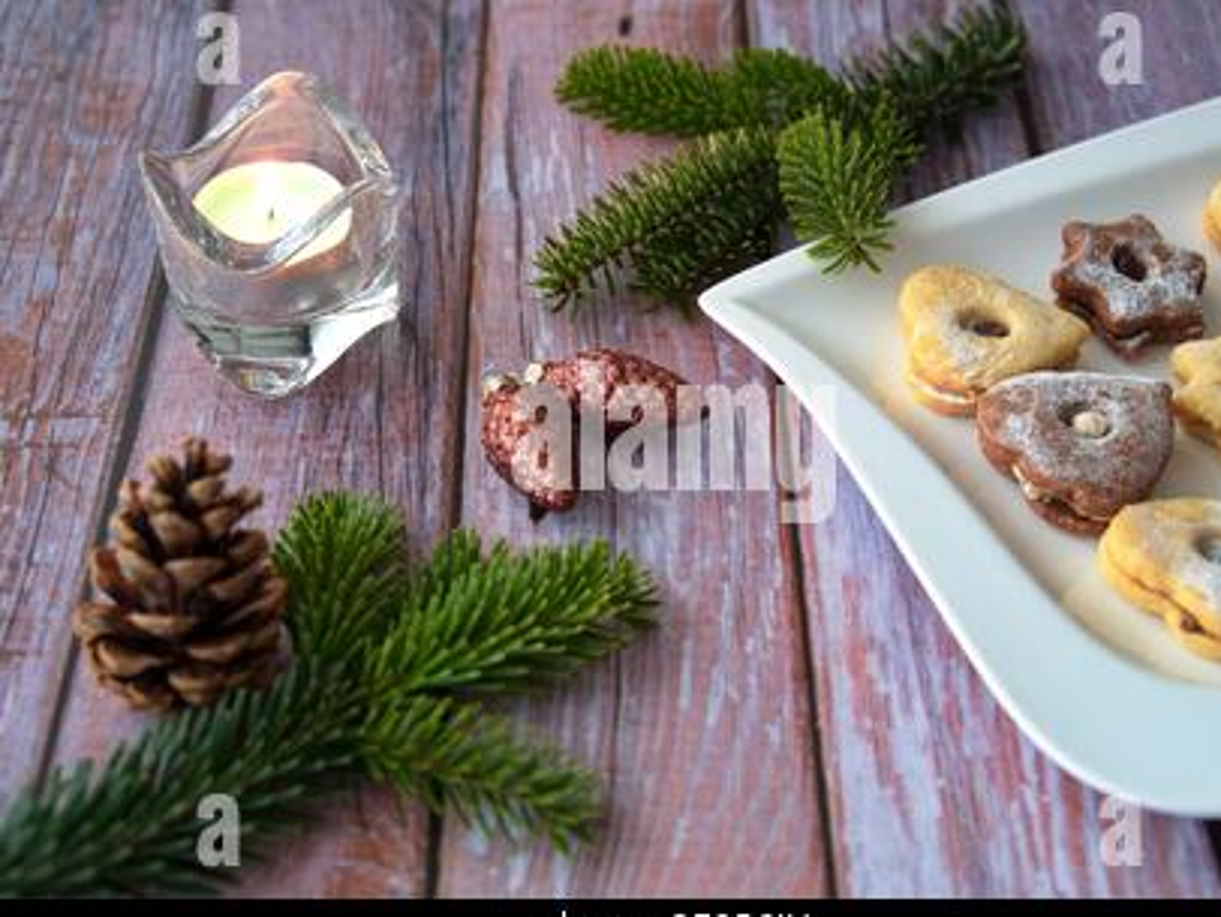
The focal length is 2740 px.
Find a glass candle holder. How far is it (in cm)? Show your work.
Pixel: (278, 236)
Endpoints: (275, 395), (281, 73)
Apparent span = sqrt((281 - 275)^2 + (395 - 73)^2) = 322 px
Physical span ≈ 8.5 cm
Distance = focal length * physical span / apparent span = 2740 * 8.5 / 322 = 72.3 cm
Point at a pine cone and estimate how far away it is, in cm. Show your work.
Pixel: (184, 587)
Endpoints: (172, 708), (193, 440)
Apparent span = sqrt((193 - 172)^2 + (708 - 440)^2) = 269 px
Physical span ≈ 6.1 cm
Distance = focal length * physical span / apparent span = 2740 * 6.1 / 269 = 62.1 cm
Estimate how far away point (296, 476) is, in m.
0.72
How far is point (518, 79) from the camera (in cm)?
83.5
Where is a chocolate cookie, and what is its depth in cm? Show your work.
Pixel: (1078, 443)
Endpoints: (978, 431), (1171, 452)
Apparent span = sqrt((1171 - 978)^2 + (452 - 431)^2) = 194 px
Physical span ≈ 4.8 cm
Distance = focal length * physical span / apparent span = 2740 * 4.8 / 194 = 67.8 cm
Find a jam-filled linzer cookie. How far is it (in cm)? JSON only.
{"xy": [1207, 572], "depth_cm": 64.8}
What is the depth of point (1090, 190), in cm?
75.8
